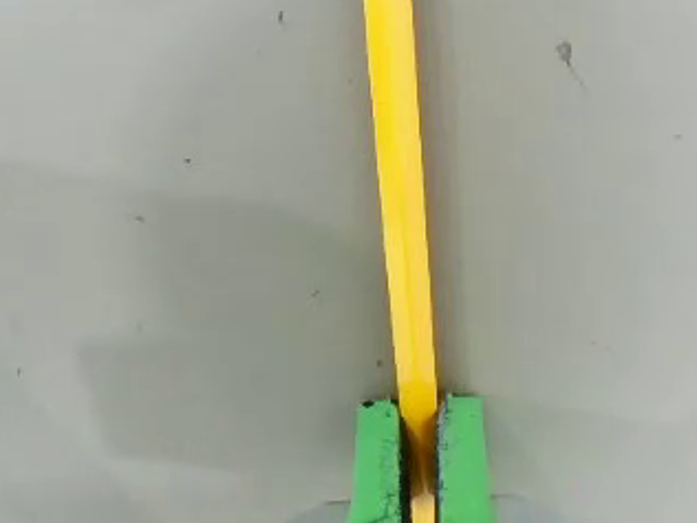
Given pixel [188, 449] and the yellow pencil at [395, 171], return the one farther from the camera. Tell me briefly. Pixel [188, 449], I'd say.
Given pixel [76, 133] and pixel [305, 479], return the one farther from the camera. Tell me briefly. Pixel [305, 479], I'd say.
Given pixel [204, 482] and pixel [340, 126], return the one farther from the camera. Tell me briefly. Pixel [204, 482], I'd say.
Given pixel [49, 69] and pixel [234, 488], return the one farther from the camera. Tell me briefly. Pixel [234, 488], I'd say.
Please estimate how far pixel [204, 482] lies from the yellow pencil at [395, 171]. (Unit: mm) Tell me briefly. approx 82 mm
